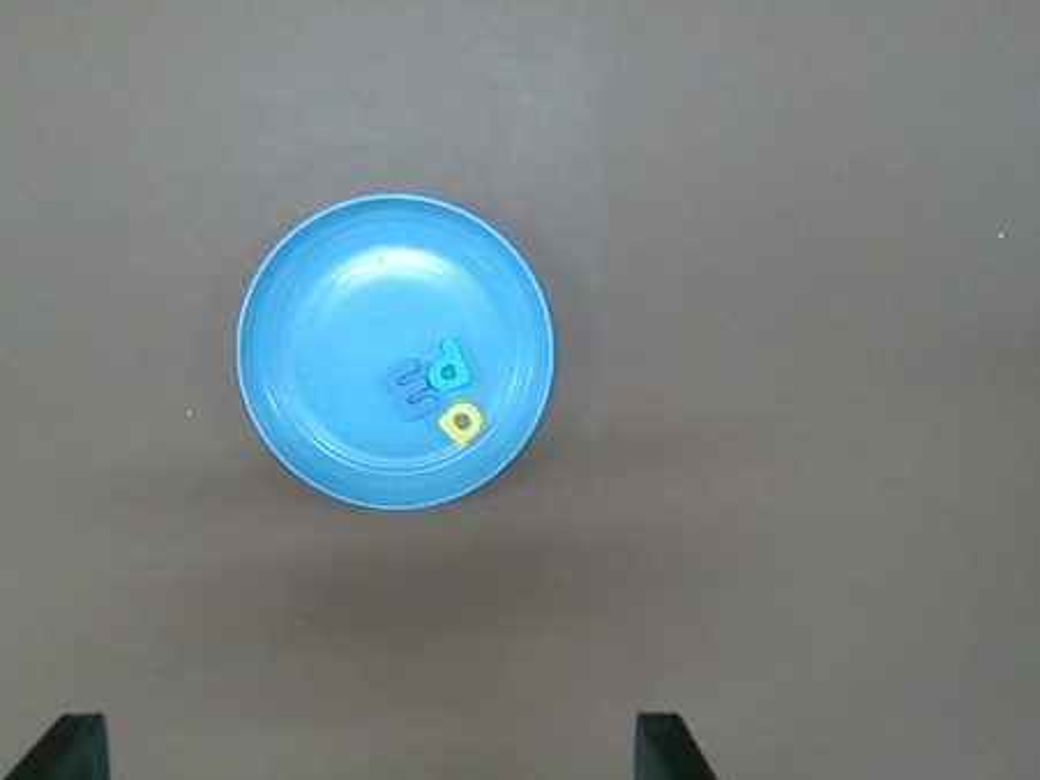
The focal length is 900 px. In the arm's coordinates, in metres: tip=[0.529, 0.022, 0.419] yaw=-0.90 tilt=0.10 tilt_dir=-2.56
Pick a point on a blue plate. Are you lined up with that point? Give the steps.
Blue plate: at (395, 326)
Where the gripper would land: (421, 370)
Offset right in the picture ≈ -0.016 m
Offset up in the picture ≈ 0.028 m
Picture right, in the arm's axes = (cos(yaw), sin(yaw)) = (cos(-0.90), sin(-0.90)) = (0.622, -0.783)
Picture up, in the arm's axes = (-sin(yaw), cos(yaw)) = (0.783, 0.622)
Move = offset right * picture right + offset up * picture up = -0.016 * (0.622, -0.783) + 0.028 * (0.783, 0.622) = (0.012, 0.030) m
Target = tip + move = (0.529, 0.022) + (0.012, 0.030) = (0.541, 0.052) m
Distance to move = sqrt(0.012^2 + 0.030^2) = 0.032 m
Lined up (within 0.02 m)? 0.032 >= 0.02, so no
